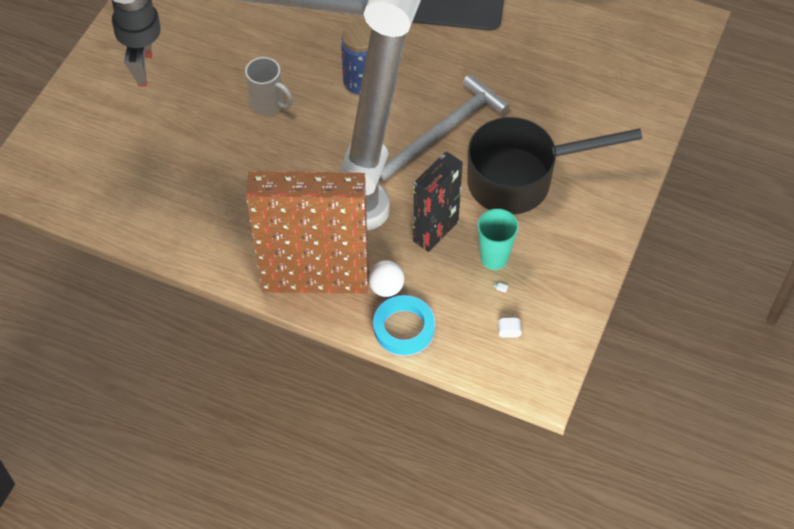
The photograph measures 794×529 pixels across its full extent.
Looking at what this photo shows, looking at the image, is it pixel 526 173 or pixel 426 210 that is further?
pixel 526 173

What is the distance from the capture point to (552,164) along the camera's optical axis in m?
2.62

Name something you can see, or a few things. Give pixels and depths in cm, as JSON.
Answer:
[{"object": "jar", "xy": [354, 54], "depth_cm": 267.1}, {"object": "hammer", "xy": [447, 124], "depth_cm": 270.9}]

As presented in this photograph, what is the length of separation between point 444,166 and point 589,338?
1.361 ft

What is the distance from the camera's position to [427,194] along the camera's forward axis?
2418 mm

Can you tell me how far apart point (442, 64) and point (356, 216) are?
2.100 ft

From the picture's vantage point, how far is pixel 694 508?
10.648 feet

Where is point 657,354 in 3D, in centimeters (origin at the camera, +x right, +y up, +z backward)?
(67.3, -23.2, -347.1)

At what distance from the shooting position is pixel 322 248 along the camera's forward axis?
239.3cm

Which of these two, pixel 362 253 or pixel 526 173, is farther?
pixel 526 173

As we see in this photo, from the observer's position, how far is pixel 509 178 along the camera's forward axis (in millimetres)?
2662

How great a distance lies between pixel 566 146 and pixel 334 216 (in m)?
0.54

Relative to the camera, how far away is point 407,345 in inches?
96.02

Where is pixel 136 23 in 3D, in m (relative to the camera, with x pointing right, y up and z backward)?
(-0.446, 0.413, -2.298)

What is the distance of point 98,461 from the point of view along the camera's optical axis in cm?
331.2

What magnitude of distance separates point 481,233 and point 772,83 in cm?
183.1

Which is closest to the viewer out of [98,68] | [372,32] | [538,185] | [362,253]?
[372,32]

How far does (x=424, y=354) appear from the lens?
245.6cm
